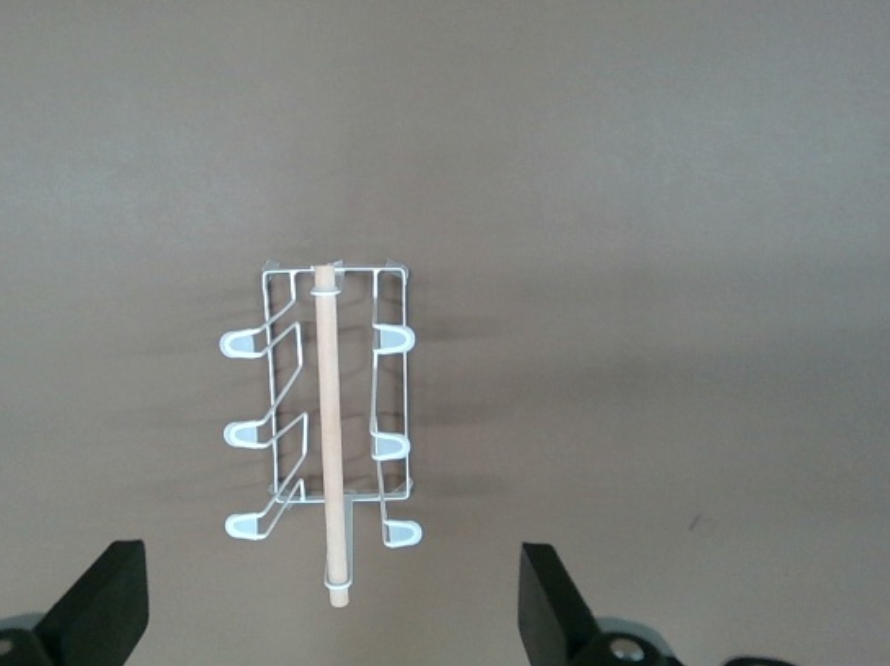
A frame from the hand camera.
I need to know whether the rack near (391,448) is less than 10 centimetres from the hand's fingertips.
No.
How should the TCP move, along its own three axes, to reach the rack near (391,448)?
Right: 2.3 centimetres, down: 4.2 centimetres and forward: 29.8 centimetres.
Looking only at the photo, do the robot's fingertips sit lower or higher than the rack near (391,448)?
Lower.
